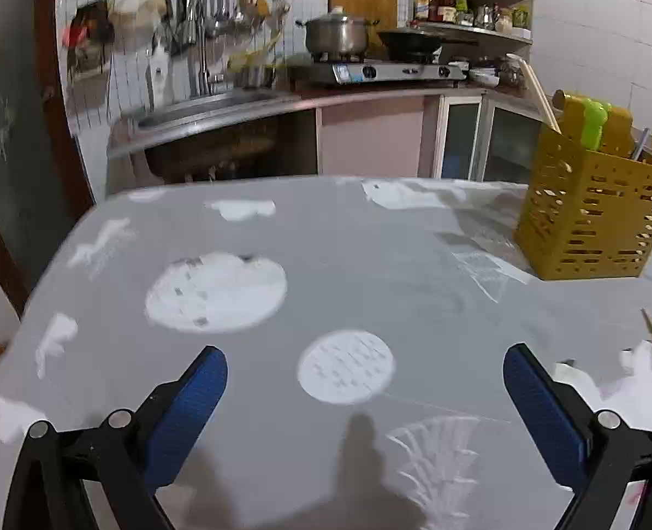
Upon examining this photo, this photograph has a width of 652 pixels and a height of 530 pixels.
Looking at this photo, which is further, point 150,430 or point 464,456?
point 464,456

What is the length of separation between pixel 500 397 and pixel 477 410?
19 mm

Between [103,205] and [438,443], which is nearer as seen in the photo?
[438,443]

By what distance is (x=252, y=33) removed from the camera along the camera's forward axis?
44.94 inches

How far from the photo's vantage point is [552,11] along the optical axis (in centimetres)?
114.7

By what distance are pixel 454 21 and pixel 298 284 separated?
6.162ft

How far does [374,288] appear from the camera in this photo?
263mm

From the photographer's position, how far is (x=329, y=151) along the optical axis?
1.086 metres

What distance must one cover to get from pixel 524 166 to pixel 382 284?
144.8 centimetres

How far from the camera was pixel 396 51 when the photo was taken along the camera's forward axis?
1.252 m

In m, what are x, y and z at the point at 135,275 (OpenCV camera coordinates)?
(-0.175, 0.010, 0.274)

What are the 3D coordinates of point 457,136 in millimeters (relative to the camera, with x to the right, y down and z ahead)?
(587, -583, 1370)

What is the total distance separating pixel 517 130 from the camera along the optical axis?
4.146ft

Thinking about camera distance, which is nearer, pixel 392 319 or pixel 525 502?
pixel 525 502

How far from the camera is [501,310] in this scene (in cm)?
23.6

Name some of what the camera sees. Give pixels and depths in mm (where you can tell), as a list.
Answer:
- round table [363,262]: 288 mm
- pot [339,35]: 1018 mm
- sink [216,104]
- yellow perforated utensil basket [596,213]: 218 mm

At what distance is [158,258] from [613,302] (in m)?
0.432

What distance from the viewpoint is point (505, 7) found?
4.347 feet
